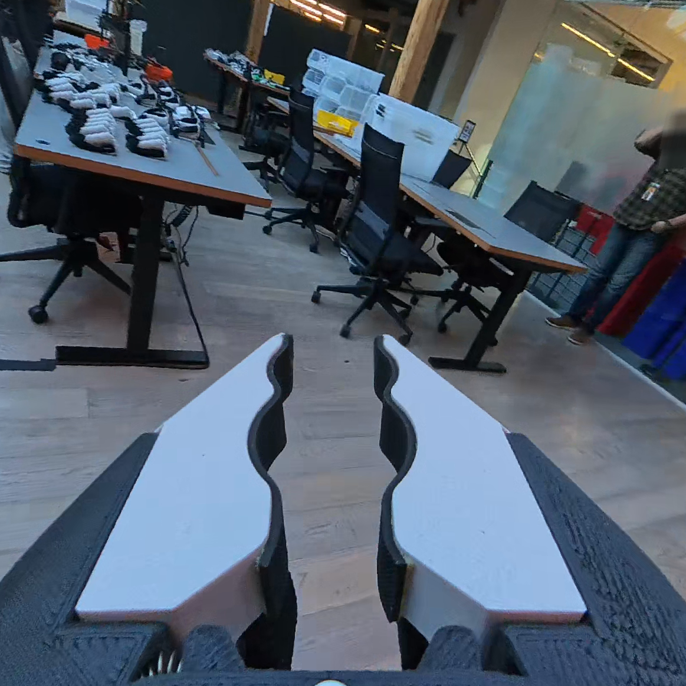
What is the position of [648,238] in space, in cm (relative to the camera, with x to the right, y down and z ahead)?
(224.2, -74.3, 362.7)

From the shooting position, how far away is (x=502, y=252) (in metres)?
2.37

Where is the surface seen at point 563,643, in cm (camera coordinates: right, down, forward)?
(2.8, 3.8, 5.7)

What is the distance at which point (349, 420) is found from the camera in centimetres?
204.7

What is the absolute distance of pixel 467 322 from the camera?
3.60 m

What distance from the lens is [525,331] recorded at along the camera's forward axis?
385.3 centimetres

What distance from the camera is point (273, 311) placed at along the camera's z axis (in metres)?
2.70

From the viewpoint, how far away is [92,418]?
5.197ft

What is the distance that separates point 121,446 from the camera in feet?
5.00

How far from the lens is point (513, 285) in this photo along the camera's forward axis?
2.63 metres

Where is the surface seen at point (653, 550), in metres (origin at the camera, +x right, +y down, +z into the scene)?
(1.305, 0.888, 1.958)

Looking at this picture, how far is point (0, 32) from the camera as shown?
5.201ft

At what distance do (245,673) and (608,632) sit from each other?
0.05 m

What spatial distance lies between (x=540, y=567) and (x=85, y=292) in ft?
8.26

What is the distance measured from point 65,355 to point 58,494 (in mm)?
657
